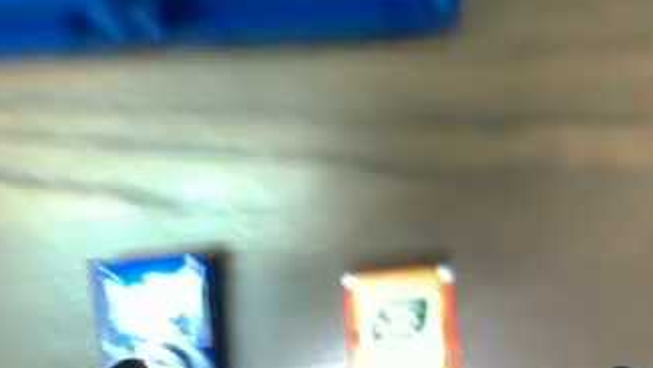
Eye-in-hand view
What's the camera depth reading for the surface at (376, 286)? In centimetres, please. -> 21.3
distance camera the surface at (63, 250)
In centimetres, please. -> 23.0
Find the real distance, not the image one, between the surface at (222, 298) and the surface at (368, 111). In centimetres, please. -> 8.2
